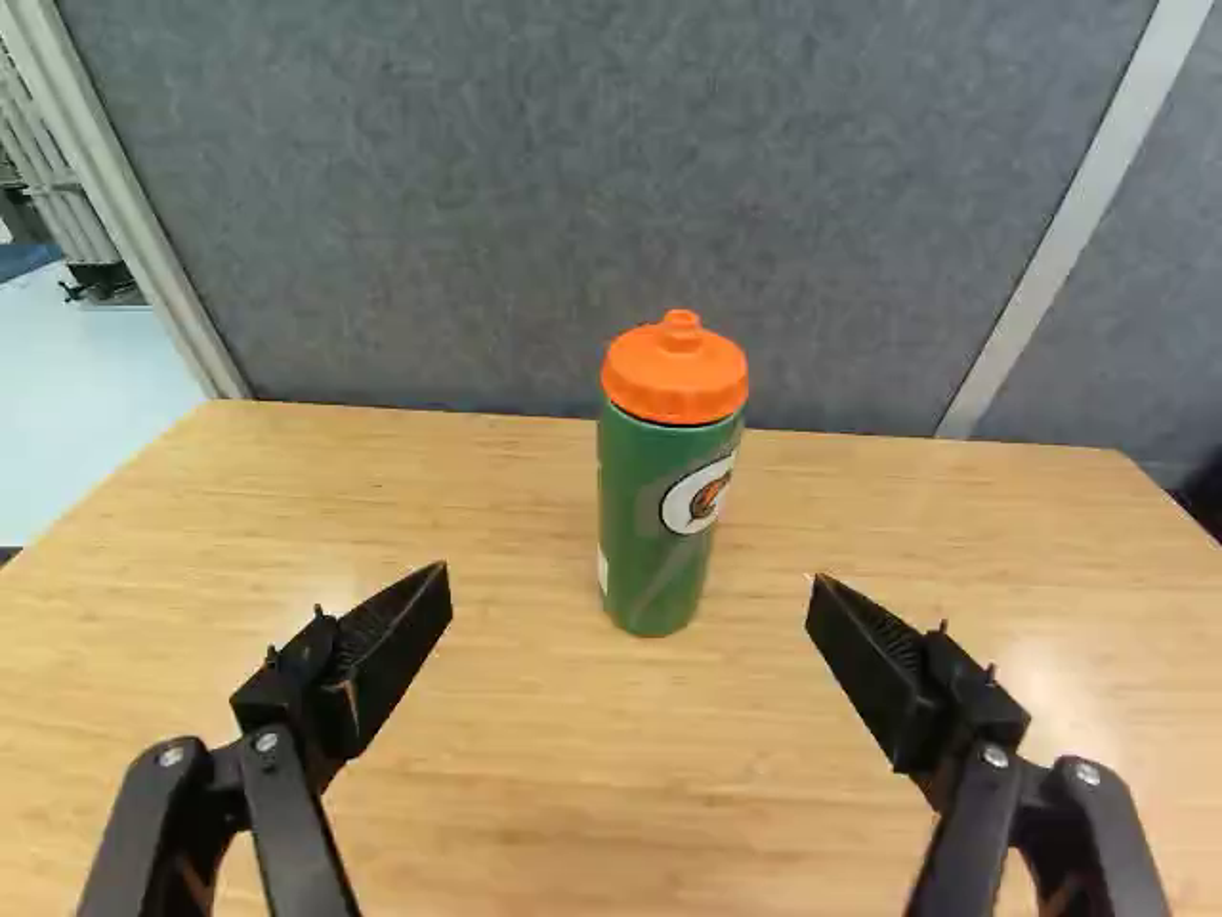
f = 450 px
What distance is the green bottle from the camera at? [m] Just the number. 0.234
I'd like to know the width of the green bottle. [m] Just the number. 0.069
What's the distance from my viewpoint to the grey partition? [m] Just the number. 0.403
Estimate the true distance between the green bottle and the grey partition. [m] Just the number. 0.352
